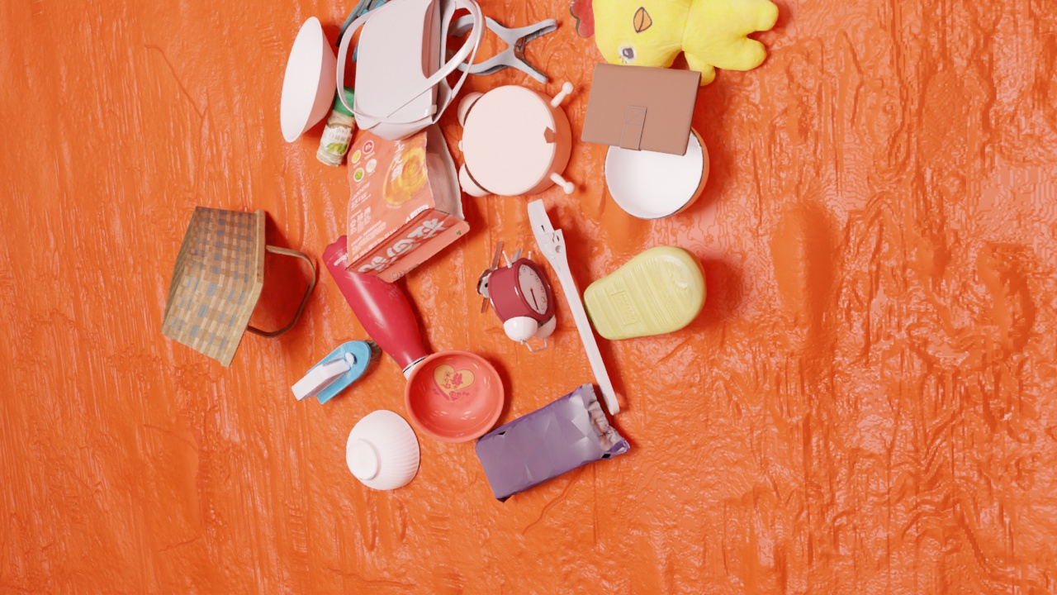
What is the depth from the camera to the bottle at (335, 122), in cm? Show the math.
Opposite edges: (352, 88), (326, 165)
Actual size parallel to the image plane ≈ 11.5 cm
Size in the image = √((352 − 326)² + (165 − 88)²) = 81 px
Focal length ≈ 760 px
Depth = focal length × actual size ÷ size in the image = 760 × 11.5 ÷ 81 = 107.9 cm
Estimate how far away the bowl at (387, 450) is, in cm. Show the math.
Opposite edges: (382, 409), (382, 490)
Actual size parallel to the image plane ≈ 11.7 cm
Size in the image = 490 − 409 = 81 px
Depth = focal length × actual size ÷ size in the image = 760 × 11.7 ÷ 81 = 109.8 cm
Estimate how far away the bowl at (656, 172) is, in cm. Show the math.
Opposite edges: (607, 187), (709, 164)
Actual size parallel to the image plane ≈ 11.5 cm
Size in the image = √((709 − 607)² + (187 − 164)²) = 105 px
Depth = focal length × actual size ÷ size in the image = 760 × 11.5 ÷ 105 = 83.2 cm
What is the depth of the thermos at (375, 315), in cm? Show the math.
Opposite edges: (335, 240), (420, 361)
Actual size parallel to the image plane ≈ 20.6 cm
Size in the image = √((420 − 335)² + (361 − 240)²) = 148 px
Depth = focal length × actual size ÷ size in the image = 760 × 20.6 ÷ 148 = 105.8 cm
